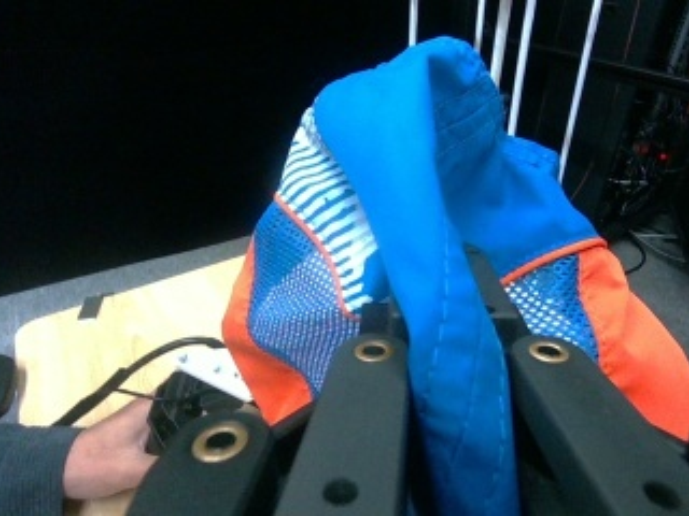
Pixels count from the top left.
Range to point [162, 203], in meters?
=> 1.492 m.
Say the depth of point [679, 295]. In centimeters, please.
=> 159.4 cm.
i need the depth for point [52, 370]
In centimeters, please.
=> 55.8 cm.
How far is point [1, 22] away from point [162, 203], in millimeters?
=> 562 mm.
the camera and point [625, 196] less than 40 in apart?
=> No.
